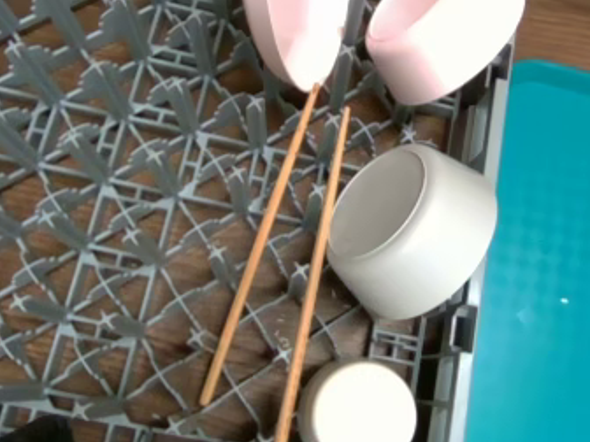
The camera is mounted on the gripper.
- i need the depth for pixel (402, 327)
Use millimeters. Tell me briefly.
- Looking through the camera, pixel (402, 327) is about 425 mm away.
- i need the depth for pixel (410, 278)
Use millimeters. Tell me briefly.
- Looking through the camera, pixel (410, 278) is about 326 mm away.
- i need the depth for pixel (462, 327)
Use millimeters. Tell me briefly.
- Looking through the camera, pixel (462, 327) is about 345 mm away.
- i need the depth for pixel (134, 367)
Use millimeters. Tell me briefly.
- Looking through the camera, pixel (134, 367) is about 412 mm away.
